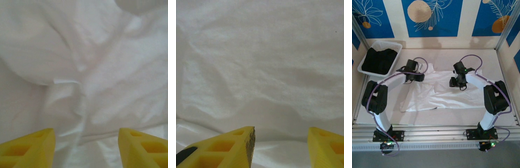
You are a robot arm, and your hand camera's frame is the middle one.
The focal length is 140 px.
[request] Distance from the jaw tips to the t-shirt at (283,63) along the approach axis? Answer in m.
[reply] 0.054 meters
